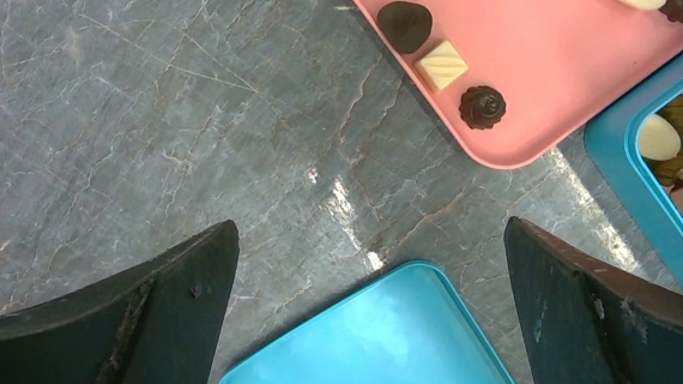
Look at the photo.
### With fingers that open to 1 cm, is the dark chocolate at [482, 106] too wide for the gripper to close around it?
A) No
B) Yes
B

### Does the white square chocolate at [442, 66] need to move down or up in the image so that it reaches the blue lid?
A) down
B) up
A

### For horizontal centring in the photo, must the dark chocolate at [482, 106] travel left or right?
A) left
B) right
A

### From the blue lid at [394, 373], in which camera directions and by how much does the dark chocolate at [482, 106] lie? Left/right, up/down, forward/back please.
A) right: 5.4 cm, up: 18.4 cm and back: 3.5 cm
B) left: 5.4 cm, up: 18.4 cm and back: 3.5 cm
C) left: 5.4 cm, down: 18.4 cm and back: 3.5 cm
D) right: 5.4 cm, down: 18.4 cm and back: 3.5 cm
A

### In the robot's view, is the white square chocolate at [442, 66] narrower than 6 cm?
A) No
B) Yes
B

